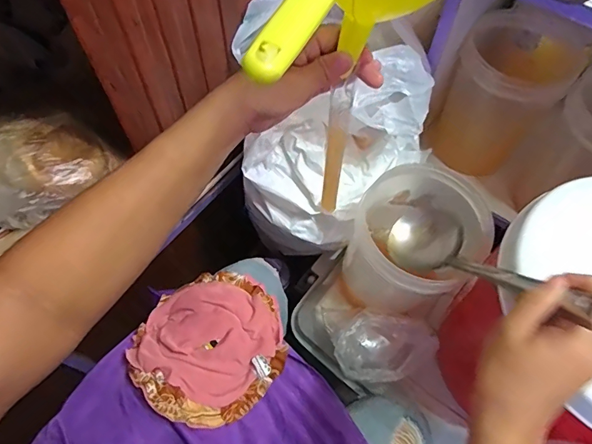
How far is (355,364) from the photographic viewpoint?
60.2 cm

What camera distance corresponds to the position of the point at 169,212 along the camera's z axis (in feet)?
1.12

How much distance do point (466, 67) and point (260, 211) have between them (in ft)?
1.24

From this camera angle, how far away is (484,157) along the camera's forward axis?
73.7cm

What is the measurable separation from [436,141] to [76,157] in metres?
0.57

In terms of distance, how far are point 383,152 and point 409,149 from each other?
51 mm

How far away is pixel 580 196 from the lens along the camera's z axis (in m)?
0.44

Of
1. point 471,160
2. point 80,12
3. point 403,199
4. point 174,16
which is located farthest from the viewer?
point 471,160

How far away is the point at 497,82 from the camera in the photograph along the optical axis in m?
0.63

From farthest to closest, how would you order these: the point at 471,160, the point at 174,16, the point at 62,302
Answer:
the point at 471,160 > the point at 174,16 > the point at 62,302

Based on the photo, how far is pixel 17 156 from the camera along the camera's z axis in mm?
480

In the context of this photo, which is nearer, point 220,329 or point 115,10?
point 115,10

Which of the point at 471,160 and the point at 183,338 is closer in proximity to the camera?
the point at 183,338

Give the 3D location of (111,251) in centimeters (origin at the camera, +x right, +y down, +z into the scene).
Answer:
(-13.9, 2.2, 32.2)

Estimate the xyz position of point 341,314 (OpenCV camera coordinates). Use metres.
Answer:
(0.071, 0.144, 0.663)

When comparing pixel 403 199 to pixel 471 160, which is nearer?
pixel 403 199

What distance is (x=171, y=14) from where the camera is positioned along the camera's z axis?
1.421ft

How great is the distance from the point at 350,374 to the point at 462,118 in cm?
44.4

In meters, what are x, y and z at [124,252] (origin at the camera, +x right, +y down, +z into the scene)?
(-0.131, 0.023, 0.327)

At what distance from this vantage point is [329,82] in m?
0.34

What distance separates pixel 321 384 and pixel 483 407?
0.26 meters

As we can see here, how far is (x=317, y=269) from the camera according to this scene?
789 mm

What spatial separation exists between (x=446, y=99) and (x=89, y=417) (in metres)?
0.67
